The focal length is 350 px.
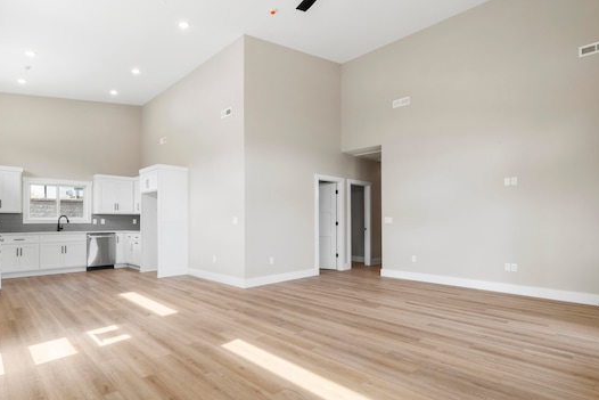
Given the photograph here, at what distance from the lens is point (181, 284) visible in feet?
20.1

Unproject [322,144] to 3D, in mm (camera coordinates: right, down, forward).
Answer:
(461, -1136, 7243)

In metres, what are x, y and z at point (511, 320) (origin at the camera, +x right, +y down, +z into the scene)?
(2.34, 1.34, 3.99)

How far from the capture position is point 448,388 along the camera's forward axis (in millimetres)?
2434

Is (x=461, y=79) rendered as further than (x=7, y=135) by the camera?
No

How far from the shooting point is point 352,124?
7481mm

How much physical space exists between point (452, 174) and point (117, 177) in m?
7.66

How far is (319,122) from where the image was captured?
7.20 meters

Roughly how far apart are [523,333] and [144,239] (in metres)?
6.99

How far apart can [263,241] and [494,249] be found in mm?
3668

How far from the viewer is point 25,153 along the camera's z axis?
26.1 feet

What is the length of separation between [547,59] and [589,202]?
206 centimetres

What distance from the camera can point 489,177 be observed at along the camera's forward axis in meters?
5.63

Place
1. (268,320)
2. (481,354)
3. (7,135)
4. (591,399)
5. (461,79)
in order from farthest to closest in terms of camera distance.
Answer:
(7,135)
(461,79)
(268,320)
(481,354)
(591,399)

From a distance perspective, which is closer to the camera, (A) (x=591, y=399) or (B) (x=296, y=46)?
(A) (x=591, y=399)

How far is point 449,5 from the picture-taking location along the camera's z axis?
5.69 metres

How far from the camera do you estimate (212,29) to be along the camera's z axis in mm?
5791

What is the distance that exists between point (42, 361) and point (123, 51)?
218 inches

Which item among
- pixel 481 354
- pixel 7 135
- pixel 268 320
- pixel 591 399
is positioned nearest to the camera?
pixel 591 399

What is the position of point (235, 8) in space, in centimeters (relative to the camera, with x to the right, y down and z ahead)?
(-97, -285, 526)

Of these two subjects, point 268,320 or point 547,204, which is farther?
point 547,204

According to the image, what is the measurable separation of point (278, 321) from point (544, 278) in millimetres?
3847

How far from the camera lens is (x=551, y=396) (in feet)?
7.71
